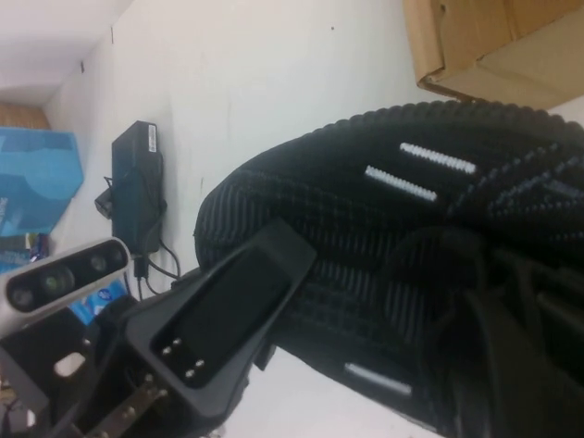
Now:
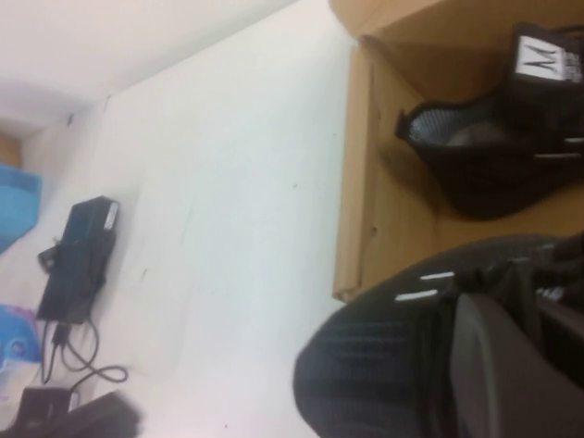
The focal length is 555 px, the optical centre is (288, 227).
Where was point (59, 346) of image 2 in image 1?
[143, 278]
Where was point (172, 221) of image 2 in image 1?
[213, 122]
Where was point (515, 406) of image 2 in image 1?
on the gripper
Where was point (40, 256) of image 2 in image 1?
[97, 201]
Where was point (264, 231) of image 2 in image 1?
[311, 92]
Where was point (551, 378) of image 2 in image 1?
on the gripper
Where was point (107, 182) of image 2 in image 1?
[138, 111]
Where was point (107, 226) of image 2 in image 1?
[152, 149]
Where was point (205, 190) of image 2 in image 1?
[237, 77]
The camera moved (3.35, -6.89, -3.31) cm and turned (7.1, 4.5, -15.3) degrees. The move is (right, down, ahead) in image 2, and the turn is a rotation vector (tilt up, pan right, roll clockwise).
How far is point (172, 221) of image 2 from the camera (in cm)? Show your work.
Match in image 1: (213, 122)
Lens distortion: small
Without the rotation = (213, 122) rotated by (-7.1, -4.5, 15.3) degrees = (192, 169)
Shift in y = 169 - 221 = -52 px
Pixels from centre = 169 - 227 = -58 px
Depth = (focal length * move down - pixels from centre * move ahead) / shift = (555 * (-6.89) - (-58) * (-3.31)) / (-52) = (-3823.95 - 191.98) / (-52) = -4015.93 / (-52) = 77.2 cm
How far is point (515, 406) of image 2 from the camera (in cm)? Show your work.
Match in image 1: it moves with the camera, so can't triangulate
Estimated depth ~ 7.5 cm
